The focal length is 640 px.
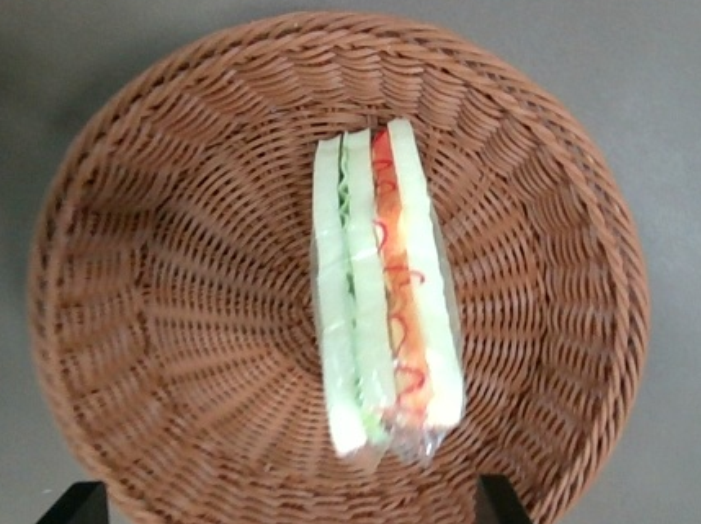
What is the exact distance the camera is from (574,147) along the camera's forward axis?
27.3 centimetres

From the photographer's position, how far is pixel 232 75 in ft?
0.936

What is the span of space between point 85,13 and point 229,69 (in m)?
0.100

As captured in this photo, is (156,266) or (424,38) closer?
(424,38)

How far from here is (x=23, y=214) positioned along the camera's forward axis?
13.87 inches

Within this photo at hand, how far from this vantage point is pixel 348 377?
23.3 cm

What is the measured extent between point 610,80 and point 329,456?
25.2 centimetres

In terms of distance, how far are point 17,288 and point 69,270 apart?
7.4cm

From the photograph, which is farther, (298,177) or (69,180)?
(298,177)

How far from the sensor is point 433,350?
23.3 centimetres

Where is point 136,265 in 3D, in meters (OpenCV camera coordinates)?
(-0.112, 0.002, 0.338)

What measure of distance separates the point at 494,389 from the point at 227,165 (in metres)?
0.184

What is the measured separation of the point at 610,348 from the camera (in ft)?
0.961

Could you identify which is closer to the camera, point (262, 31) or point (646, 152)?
point (262, 31)

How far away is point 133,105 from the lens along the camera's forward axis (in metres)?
0.280

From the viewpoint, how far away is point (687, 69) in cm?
31.4

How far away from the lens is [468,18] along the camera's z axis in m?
0.315

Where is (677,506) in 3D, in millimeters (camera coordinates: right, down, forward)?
(198, 148, 369)

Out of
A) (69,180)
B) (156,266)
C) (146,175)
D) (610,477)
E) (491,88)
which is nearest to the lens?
(491,88)

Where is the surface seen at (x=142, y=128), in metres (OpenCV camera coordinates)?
(-0.093, -0.060, 0.291)

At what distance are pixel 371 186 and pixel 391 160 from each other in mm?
16

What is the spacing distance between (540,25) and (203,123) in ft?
0.569

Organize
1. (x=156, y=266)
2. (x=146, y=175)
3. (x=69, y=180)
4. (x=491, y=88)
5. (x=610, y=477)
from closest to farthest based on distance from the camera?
(x=491, y=88), (x=69, y=180), (x=146, y=175), (x=156, y=266), (x=610, y=477)
